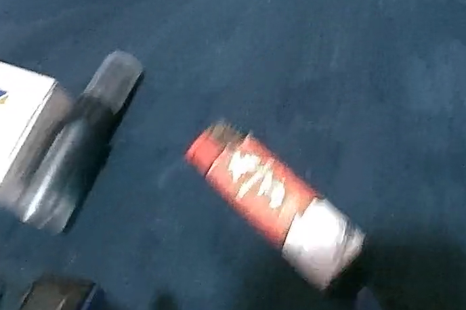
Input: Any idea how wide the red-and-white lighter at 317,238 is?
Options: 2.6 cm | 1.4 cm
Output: 2.6 cm
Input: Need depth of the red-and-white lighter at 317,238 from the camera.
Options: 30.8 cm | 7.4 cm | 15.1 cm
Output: 15.1 cm
